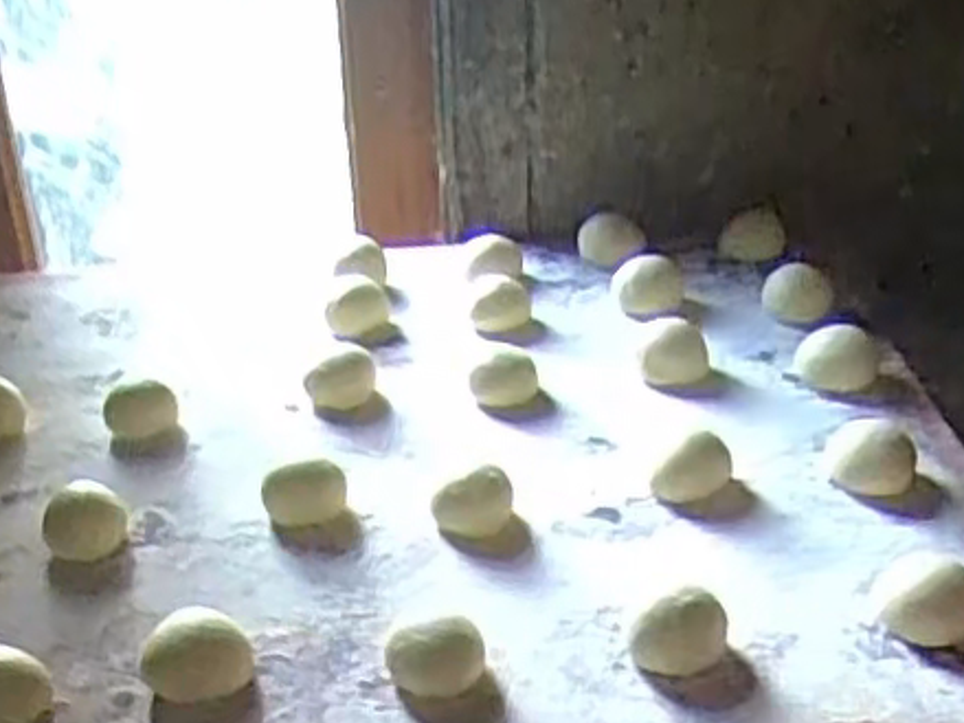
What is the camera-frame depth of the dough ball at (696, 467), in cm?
50.8
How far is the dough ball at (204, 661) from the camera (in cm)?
43.6
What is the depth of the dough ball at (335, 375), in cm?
59.8
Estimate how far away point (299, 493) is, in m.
0.508
